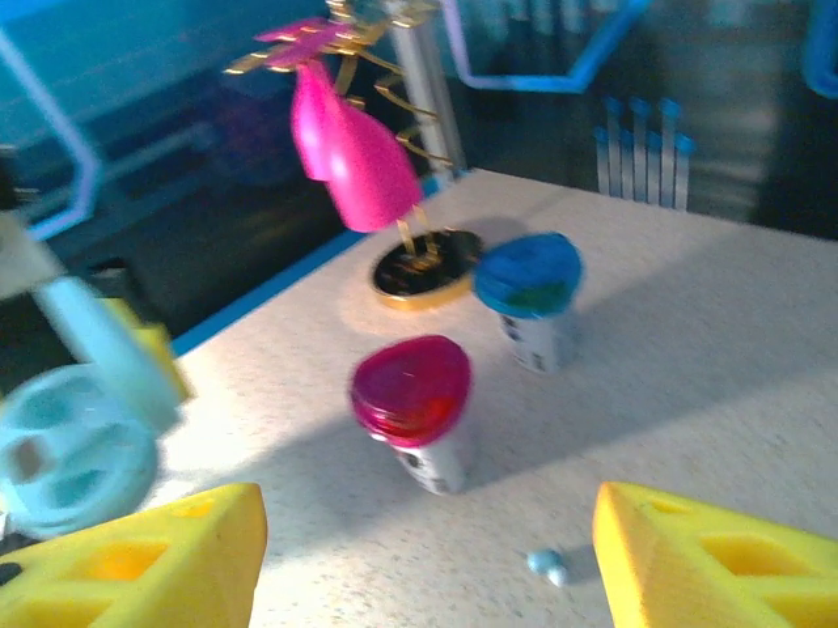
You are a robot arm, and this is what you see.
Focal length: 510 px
gripper opening for the red-lidded pot seen at 410,390 (metres) ... 0.081
distant one of the red-lidded pot seen at 410,390, the blue-lidded pot seen at 528,278 ... blue-lidded pot
